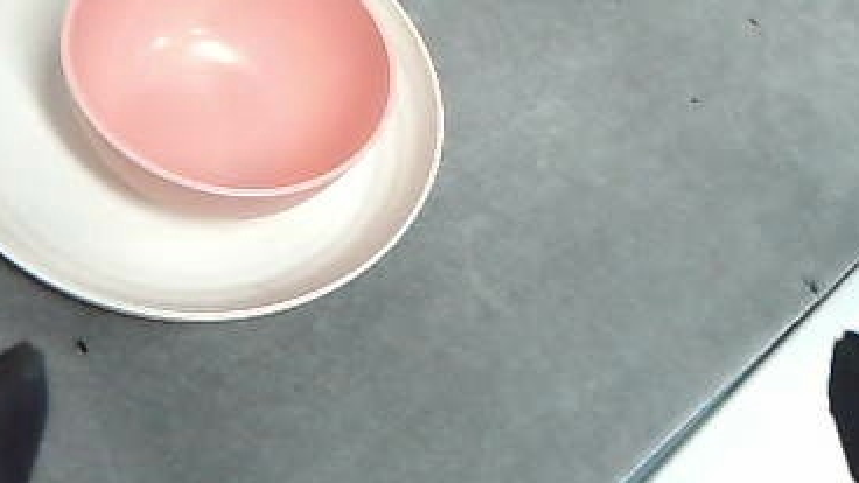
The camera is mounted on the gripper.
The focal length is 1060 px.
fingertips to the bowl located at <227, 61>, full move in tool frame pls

91 mm to the left / 64 mm down / 319 mm forward

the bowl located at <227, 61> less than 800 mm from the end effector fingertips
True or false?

True

